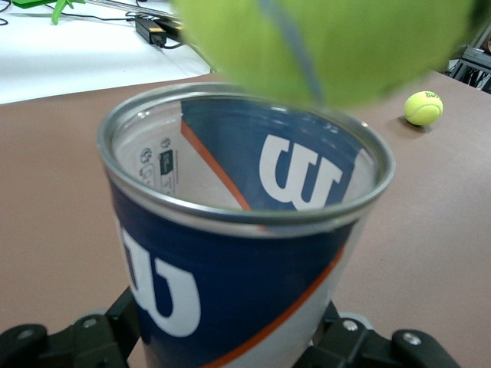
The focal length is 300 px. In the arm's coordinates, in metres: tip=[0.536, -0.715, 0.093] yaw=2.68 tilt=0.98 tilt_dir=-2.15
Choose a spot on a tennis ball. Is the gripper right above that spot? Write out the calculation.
Tennis ball: at (330, 46)
Spot straight below the gripper: (213, 364)
Error right in the picture ≈ 0.017 m
Error up in the picture ≈ 0.024 m
Picture right, in the arm's axes = (cos(yaw), sin(yaw)) = (cos(2.68), sin(2.68)) = (-0.895, 0.445)
Picture up, in the arm's axes = (-sin(yaw), cos(yaw)) = (-0.445, -0.895)
Move = error right × picture right + error up × picture up = 0.017 × (-0.895, 0.445) + 0.024 × (-0.445, -0.895) = (-0.026, -0.014) m
New position = tip + move = (0.536, -0.715) + (-0.026, -0.014) = (0.510, -0.729) m
Distance to move = √((-0.026)² + (-0.014)²) = 0.030 m
Lined up (within 0.02 m)? 0.030 ≥ 0.02, so no
